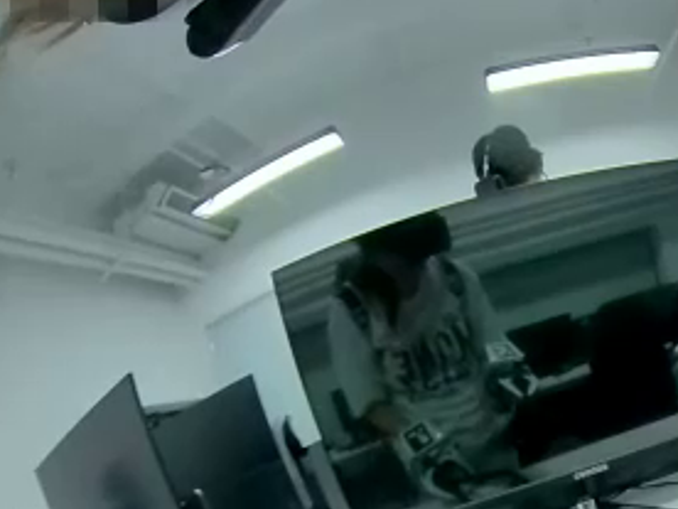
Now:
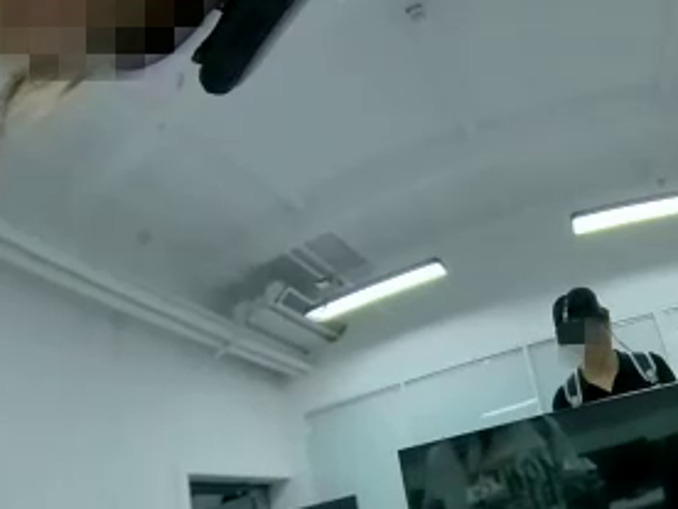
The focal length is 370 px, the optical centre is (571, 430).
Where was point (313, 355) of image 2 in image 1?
[205, 259]
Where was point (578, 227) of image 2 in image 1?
[494, 84]
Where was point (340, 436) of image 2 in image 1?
[242, 343]
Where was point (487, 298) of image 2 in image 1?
[392, 170]
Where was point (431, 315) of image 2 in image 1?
[330, 197]
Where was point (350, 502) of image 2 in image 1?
[246, 386]
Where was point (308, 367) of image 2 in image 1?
[201, 274]
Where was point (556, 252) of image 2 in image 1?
[468, 111]
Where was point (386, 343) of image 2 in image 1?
[284, 231]
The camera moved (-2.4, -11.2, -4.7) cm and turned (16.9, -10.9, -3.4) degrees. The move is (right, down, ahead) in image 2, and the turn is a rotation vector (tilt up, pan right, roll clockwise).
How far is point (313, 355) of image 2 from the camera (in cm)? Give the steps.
Same point in image 1: (205, 259)
Lens distortion: too large to triangulate
Depth by eye ≈ 321.9 cm
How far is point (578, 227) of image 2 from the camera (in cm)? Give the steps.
Same point in image 1: (494, 84)
Lens distortion: too large to triangulate
Depth by eye ≈ 240.6 cm
